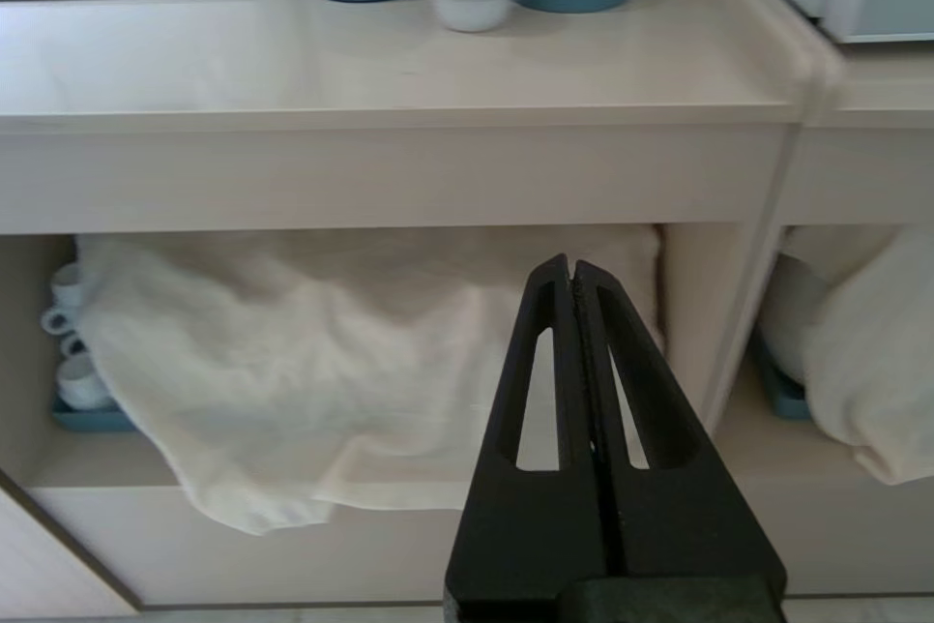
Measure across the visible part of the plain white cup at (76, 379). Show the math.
True span ~ 7.3 cm
Endpoints: (65, 359), (93, 409)
Apparent span = sqrt((93 - 65)**2 + (409 - 359)**2) = 57 px
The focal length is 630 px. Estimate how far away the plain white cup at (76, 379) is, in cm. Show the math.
Distance = focal length * true span / apparent span = 630 * 7.3 / 57 = 80.7 cm
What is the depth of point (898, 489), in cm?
79.7
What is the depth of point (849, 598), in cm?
103.8
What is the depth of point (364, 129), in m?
0.438
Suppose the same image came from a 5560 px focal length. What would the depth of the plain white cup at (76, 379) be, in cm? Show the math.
Distance = focal length * true span / apparent span = 5560 * 7.3 / 57 = 712.1 cm
